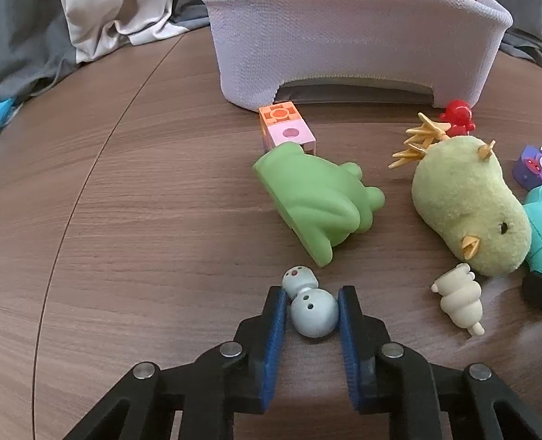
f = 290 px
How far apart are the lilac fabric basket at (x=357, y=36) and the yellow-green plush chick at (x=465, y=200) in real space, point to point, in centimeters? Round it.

Approx. 12 cm

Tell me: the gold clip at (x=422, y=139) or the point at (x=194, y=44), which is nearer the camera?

The gold clip at (x=422, y=139)

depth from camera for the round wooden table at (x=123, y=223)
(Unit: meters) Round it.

Approx. 0.17 m

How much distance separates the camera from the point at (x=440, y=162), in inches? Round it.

Approx. 5 in

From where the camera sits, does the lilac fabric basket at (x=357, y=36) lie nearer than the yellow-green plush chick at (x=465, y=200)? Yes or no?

No

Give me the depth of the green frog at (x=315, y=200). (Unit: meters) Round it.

Approx. 0.10 m

